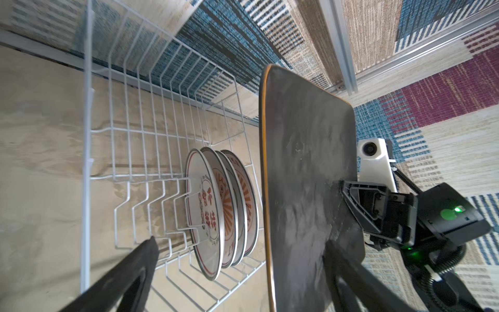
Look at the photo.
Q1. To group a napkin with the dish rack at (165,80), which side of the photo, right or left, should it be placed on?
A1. Left.

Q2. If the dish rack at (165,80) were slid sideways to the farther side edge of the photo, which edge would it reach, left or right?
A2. Right.

